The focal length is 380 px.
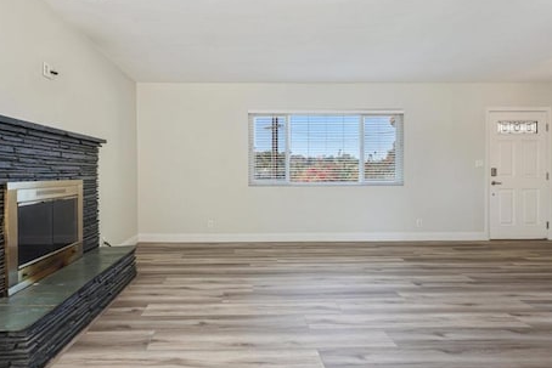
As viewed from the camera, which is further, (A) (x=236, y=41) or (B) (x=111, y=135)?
(B) (x=111, y=135)

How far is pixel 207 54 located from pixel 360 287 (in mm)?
3048

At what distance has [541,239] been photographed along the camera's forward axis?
629 cm

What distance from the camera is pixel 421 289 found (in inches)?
143

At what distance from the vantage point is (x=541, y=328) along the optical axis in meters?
2.77

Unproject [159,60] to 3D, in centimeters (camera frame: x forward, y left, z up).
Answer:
(458, 144, 153)

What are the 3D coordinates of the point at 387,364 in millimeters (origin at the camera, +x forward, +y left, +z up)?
(2224, -628, -1029)

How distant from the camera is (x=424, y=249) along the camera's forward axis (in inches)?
217

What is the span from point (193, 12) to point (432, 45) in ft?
8.58

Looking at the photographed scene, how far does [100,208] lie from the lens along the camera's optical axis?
14.1 feet

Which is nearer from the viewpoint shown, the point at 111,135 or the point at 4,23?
the point at 4,23

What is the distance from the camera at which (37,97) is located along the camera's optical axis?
295cm

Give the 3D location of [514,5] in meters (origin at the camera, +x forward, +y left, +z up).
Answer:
(3.24, -1.98, 1.49)

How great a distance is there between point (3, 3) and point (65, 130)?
1139mm

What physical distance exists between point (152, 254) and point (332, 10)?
372 cm

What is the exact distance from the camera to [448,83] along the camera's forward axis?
6.11 m

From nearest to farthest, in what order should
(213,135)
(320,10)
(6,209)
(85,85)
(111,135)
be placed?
(6,209) < (320,10) < (85,85) < (111,135) < (213,135)

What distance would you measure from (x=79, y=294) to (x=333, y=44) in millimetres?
3365

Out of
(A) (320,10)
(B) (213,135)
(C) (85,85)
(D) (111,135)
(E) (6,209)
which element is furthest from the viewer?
(B) (213,135)

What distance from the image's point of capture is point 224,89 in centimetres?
593

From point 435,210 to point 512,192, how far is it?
4.13ft

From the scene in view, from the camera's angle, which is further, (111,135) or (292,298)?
(111,135)

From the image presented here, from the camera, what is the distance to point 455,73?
5.49m
